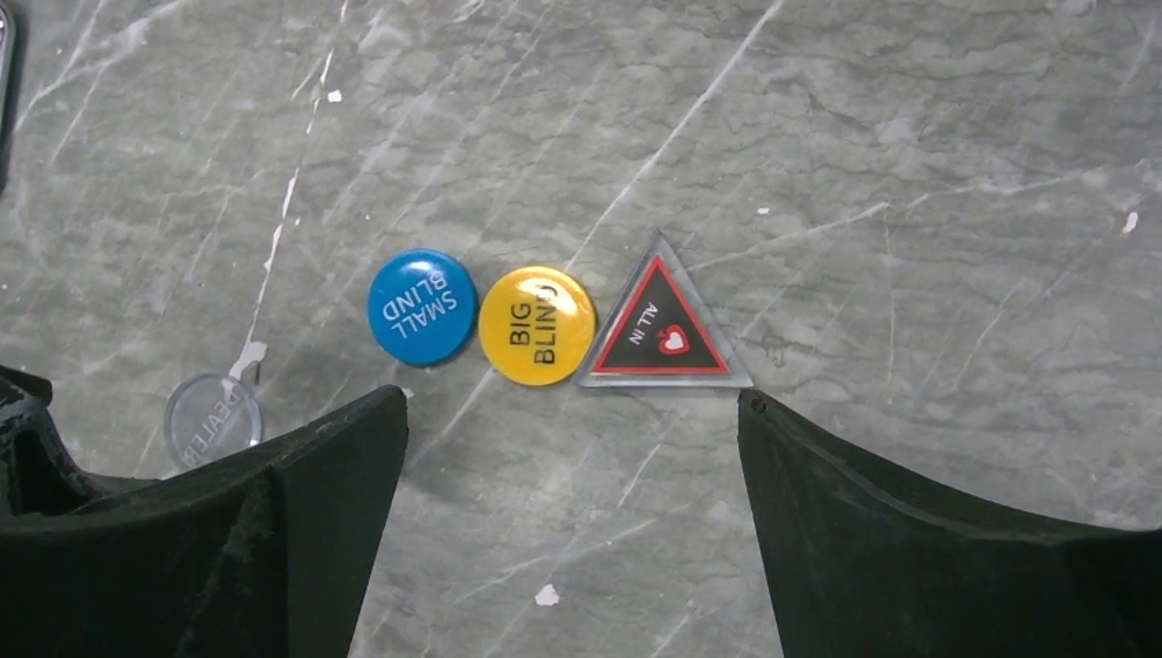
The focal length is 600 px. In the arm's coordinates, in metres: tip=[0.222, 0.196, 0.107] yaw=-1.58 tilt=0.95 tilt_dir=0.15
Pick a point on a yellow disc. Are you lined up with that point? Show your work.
Yellow disc: pixel (539, 315)
Spot straight below the gripper: (629, 386)
Offset right in the image: about -0.036 m
Offset up in the image: about 0.030 m
Image right, in the arm's axes = (cos(yaw), sin(yaw)) = (cos(-1.58), sin(-1.58)) = (-0.009, -1.000)
Image up, in the arm's axes = (-sin(yaw), cos(yaw)) = (1.000, -0.009)
Move = offset right * image right + offset up * image up = -0.036 * (-0.009, -1.000) + 0.030 * (1.000, -0.009) = (0.030, 0.036) m
Goal = tip + move = (0.222, 0.196) + (0.030, 0.036) = (0.252, 0.232) m
Distance to move = sqrt(0.030^2 + 0.036^2) = 0.047 m
Lined up (within 0.02 m)? 0.047 >= 0.02, so no
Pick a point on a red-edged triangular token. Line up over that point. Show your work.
Red-edged triangular token: pixel (659, 348)
Spot straight below the gripper: (629, 386)
Offset right in the image: about 0.014 m
Offset up in the image: about 0.015 m
Image right, in the arm's axes = (cos(yaw), sin(yaw)) = (cos(-1.58), sin(-1.58)) = (-0.009, -1.000)
Image up, in the arm's axes = (-sin(yaw), cos(yaw)) = (1.000, -0.009)
Move = offset right * image right + offset up * image up = 0.014 * (-0.009, -1.000) + 0.015 * (1.000, -0.009) = (0.015, -0.014) m
Goal = tip + move = (0.222, 0.196) + (0.015, -0.014) = (0.237, 0.182) m
Distance to move = sqrt(0.015^2 + (-0.014)^2) = 0.021 m
Already lined up (within 0.02 m)? 0.021 >= 0.02, so no
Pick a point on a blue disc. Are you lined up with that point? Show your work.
Blue disc: pixel (421, 298)
Spot straight below the gripper: (629, 386)
Offset right in the image: about -0.089 m
Offset up in the image: about 0.038 m
Image right, in the arm's axes = (cos(yaw), sin(yaw)) = (cos(-1.58), sin(-1.58)) = (-0.009, -1.000)
Image up, in the arm's axes = (-sin(yaw), cos(yaw)) = (1.000, -0.009)
Move = offset right * image right + offset up * image up = -0.089 * (-0.009, -1.000) + 0.038 * (1.000, -0.009) = (0.039, 0.089) m
Goal = tip + move = (0.222, 0.196) + (0.039, 0.089) = (0.261, 0.285) m
Distance to move = sqrt(0.039^2 + 0.089^2) = 0.097 m
Lined up (within 0.02 m)? 0.097 >= 0.02, so no
